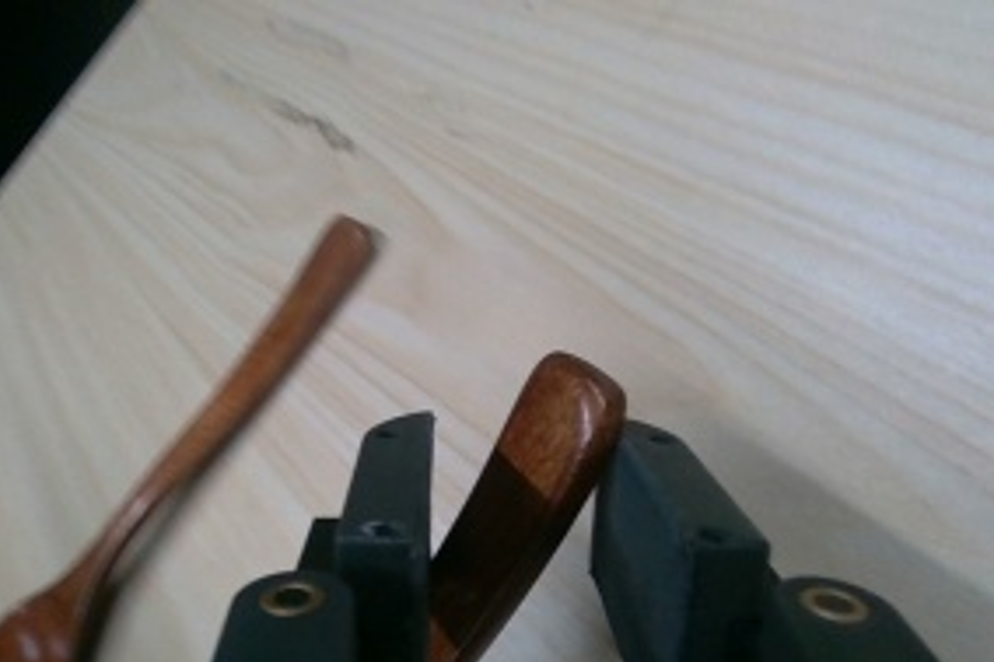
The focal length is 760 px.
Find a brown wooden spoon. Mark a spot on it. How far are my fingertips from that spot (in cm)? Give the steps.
Where the fingertips would meet: at (500, 464), depth ≈ 11.2 cm
Brown wooden spoon: at (561, 429), depth ≈ 9.3 cm
Forward = object depth - fingertip depth = 9.3 - 11.2 = -1.9 cm
Right of the fingertips ≈ 0.6 cm
Down from the fingertips ≈ -0.5 cm
Total distance = sqrt(forward^2 + right^2 + down^2) = sqrt((-1.9)^2 + 0.6^2 + (-0.5)^2) = 2.1 cm
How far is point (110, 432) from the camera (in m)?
0.222
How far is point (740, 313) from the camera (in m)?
0.133
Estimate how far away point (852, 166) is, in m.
0.132
